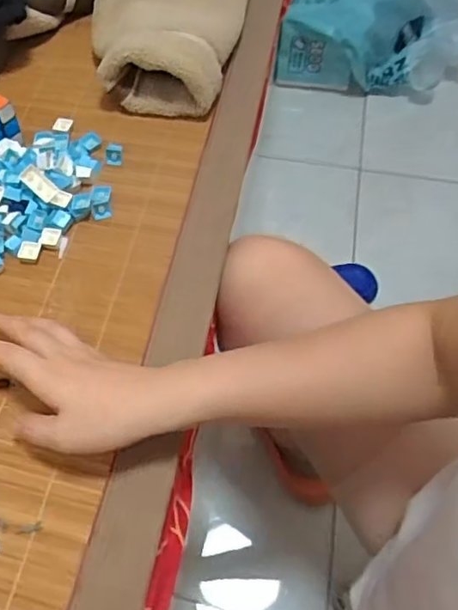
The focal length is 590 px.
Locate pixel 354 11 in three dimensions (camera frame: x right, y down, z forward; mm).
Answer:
(266, -625, 1241)

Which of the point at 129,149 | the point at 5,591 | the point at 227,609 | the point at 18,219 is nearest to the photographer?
the point at 5,591

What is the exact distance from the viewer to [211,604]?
83.7 cm

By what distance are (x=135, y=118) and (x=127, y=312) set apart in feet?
0.799

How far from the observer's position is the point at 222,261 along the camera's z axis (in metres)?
0.573

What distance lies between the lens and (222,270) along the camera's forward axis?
1.872 feet

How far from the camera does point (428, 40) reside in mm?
1417

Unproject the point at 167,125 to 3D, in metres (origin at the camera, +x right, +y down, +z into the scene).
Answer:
(-0.067, -0.196, 0.626)

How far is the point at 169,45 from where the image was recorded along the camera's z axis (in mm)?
593

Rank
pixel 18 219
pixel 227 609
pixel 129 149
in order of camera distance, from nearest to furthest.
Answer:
pixel 18 219 < pixel 129 149 < pixel 227 609

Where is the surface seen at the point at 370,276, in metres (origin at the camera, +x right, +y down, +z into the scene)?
(0.243, -0.055, 1.073)

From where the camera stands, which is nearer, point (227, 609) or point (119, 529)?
point (119, 529)

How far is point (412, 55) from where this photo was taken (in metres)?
1.387

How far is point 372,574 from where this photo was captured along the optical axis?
0.568 metres

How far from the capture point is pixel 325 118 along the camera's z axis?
4.332 ft

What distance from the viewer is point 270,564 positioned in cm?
86.5

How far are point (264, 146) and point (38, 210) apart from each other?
2.579ft

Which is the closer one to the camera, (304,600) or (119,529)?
(119,529)

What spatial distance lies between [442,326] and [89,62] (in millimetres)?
499

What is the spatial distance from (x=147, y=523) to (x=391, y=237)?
33.36 inches

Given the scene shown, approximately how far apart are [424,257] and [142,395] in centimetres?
83.4

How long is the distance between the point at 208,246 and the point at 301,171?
0.726 metres

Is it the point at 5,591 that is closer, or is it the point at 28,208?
the point at 5,591
